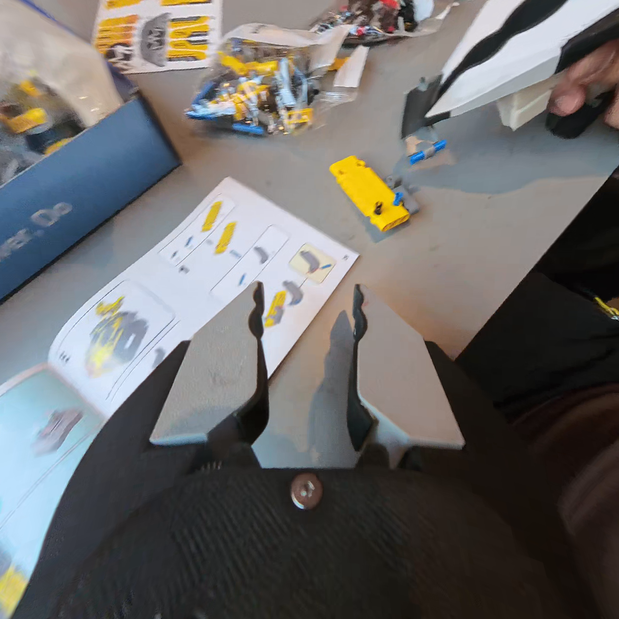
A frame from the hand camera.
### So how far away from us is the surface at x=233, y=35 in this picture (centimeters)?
I'd say 21.9 centimeters.

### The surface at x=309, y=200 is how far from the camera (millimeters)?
Estimated at 206 millimeters.

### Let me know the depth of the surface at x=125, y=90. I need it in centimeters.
Its depth is about 16.6 centimeters.

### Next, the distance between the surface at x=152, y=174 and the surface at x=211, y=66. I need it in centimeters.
Just about 10.4 centimeters.

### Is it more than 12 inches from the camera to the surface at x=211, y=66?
no

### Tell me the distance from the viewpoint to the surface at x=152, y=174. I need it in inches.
8.0 inches from the camera.

